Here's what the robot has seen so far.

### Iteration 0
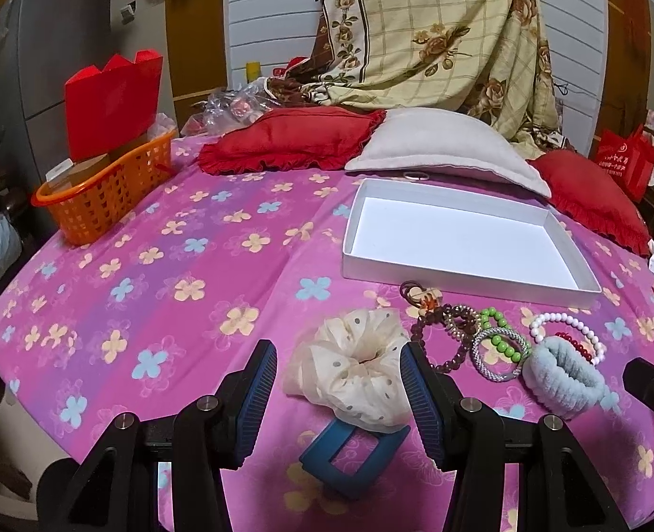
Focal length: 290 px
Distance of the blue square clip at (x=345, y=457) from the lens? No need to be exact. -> 17 cm
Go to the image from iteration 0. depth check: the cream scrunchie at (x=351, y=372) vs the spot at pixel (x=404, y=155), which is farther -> the spot at pixel (x=404, y=155)
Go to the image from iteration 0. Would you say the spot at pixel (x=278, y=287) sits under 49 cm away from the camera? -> yes

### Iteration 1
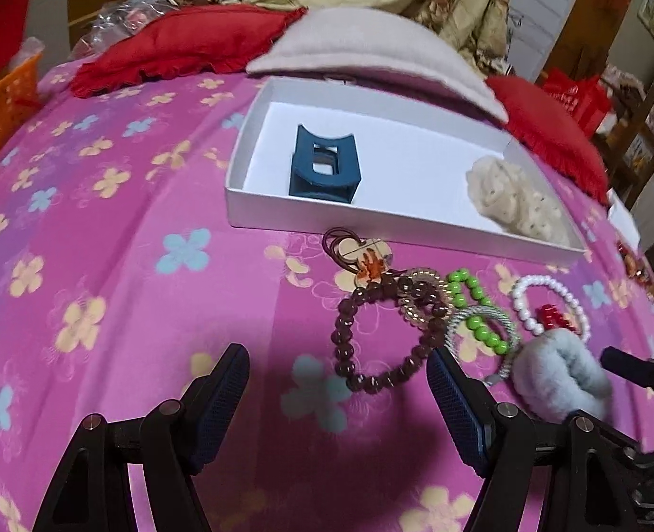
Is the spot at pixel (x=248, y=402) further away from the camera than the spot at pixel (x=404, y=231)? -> no
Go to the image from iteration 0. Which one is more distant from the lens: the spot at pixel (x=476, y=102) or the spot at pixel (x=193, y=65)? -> the spot at pixel (x=193, y=65)
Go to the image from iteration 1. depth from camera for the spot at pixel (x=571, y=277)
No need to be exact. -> 23 cm
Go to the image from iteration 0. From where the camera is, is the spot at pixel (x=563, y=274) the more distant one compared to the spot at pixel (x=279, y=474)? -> yes
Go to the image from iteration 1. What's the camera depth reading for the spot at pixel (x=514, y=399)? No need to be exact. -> 15 cm
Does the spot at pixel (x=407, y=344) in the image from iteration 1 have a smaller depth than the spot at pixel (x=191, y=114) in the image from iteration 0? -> yes
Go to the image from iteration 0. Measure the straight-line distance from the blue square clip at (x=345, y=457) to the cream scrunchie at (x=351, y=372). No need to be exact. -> 7 cm
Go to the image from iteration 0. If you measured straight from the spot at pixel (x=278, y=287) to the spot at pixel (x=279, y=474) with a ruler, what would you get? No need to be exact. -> 19 cm
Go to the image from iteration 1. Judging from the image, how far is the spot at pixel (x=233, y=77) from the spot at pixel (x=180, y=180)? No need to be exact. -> 24 cm
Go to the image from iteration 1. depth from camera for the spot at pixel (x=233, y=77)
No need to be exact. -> 34 cm
